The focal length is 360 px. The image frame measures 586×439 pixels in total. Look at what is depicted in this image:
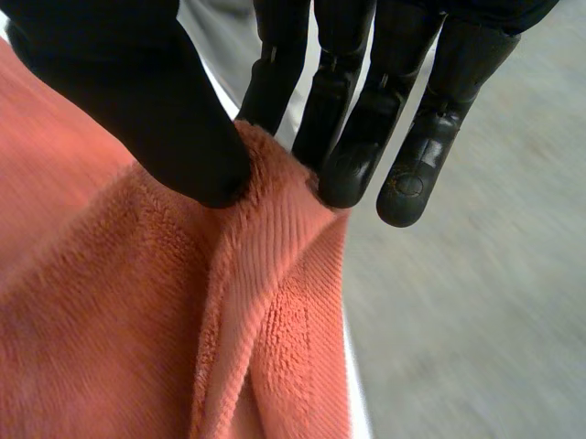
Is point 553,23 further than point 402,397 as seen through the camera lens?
Yes

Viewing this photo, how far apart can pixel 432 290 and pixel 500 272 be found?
105 mm

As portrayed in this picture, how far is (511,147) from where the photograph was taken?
63.1 cm

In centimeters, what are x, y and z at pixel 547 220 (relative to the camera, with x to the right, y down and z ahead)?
(39.8, 0.7, 55.3)

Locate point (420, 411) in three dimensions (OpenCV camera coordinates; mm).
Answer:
(194, 289, 531)

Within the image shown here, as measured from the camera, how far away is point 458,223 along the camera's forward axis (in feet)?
2.04

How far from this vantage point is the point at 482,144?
2.167ft

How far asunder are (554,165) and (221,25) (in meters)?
0.58

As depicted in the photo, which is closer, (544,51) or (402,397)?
(402,397)

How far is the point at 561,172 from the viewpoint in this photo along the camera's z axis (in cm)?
57.2

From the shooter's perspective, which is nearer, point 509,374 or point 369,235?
point 509,374

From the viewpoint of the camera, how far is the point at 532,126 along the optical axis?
2.060ft

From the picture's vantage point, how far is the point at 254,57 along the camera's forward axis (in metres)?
0.60

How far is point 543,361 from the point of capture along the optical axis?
48.3 centimetres

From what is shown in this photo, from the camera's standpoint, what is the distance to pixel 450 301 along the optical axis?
0.57 metres

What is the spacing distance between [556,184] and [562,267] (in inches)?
5.45

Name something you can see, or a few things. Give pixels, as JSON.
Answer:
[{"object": "orange towel", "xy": [137, 311]}]

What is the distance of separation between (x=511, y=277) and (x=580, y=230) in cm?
11.8
